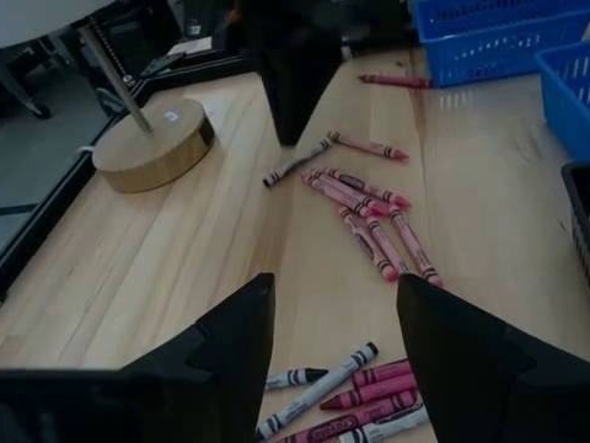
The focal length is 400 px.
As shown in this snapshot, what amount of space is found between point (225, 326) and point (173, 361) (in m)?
0.01

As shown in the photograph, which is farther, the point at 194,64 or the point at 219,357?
the point at 194,64

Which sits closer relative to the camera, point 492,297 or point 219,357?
point 219,357

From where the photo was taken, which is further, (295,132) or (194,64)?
(194,64)

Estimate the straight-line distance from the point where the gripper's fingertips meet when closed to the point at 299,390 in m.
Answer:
0.15

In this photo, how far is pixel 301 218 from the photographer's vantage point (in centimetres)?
33.7

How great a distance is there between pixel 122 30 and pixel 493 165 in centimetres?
273.8

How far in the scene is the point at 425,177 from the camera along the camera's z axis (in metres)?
0.33

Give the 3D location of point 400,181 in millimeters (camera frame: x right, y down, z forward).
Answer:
(89, -34, 335)

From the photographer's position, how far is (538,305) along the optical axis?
0.754ft

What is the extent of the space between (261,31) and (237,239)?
0.16 metres

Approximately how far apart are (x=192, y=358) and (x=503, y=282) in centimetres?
23.6

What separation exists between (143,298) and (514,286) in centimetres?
27.3

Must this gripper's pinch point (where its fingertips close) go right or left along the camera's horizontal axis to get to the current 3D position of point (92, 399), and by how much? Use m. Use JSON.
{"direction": "left", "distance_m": 0.030}

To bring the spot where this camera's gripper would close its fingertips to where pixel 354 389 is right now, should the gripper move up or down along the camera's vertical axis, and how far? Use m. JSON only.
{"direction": "down", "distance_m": 0.074}

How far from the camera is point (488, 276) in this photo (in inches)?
9.93

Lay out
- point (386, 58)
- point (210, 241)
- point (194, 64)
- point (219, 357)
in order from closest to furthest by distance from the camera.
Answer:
point (219, 357), point (210, 241), point (386, 58), point (194, 64)

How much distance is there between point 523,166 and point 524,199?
0.04 meters

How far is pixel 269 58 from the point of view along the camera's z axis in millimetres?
287

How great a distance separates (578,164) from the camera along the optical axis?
0.739ft

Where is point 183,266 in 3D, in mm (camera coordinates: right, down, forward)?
(-94, 38, 338)

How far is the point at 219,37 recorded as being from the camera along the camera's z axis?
0.34 m

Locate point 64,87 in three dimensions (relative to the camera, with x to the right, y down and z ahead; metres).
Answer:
(-1.977, -1.145, 3.444)

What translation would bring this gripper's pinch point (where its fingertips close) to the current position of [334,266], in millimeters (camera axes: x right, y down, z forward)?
(17, 13, 184)

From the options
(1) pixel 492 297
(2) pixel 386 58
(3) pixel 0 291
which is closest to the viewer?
(1) pixel 492 297

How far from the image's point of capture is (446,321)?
0.252 feet

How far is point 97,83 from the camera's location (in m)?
2.74
